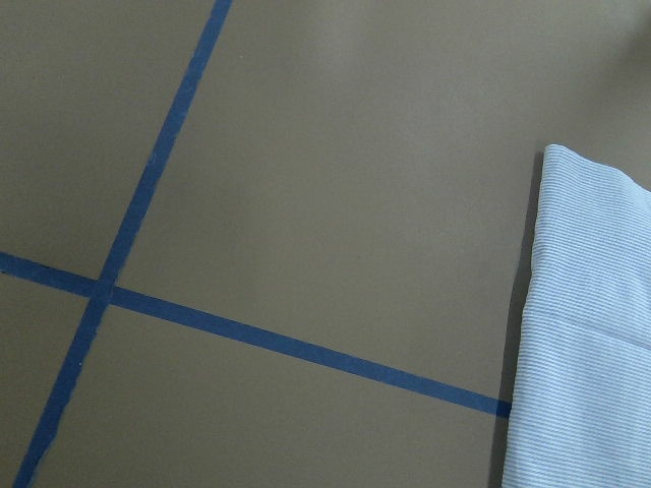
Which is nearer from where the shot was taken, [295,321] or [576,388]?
[295,321]

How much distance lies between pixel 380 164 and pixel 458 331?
121mm

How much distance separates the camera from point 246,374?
26.3cm

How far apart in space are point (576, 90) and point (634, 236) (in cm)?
12.5

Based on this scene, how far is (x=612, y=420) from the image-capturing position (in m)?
0.315

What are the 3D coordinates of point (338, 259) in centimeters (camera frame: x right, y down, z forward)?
(0.8, 0.8, 29.3)

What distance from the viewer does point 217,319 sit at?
0.870ft

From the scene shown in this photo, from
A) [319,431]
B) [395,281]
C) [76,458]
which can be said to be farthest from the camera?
[395,281]

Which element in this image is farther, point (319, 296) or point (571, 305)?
point (571, 305)

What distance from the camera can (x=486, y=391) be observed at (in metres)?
0.301

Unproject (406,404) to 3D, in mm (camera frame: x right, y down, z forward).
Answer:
(48, 95, 284)

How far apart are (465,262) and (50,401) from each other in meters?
0.254

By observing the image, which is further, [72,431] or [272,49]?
[272,49]

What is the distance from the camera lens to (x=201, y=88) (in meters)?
0.294

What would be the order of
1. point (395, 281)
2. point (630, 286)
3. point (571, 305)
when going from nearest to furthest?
point (395, 281) → point (571, 305) → point (630, 286)

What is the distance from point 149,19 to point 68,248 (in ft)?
0.497

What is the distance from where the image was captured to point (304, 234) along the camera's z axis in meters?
0.291

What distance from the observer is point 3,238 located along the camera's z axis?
0.803ft

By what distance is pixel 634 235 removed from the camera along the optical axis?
360 millimetres

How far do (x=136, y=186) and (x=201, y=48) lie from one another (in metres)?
0.101

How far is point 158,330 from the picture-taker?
25.5 centimetres

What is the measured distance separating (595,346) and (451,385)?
11.4 cm

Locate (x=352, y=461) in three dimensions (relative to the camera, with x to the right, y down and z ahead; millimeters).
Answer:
(15, 121, 268)
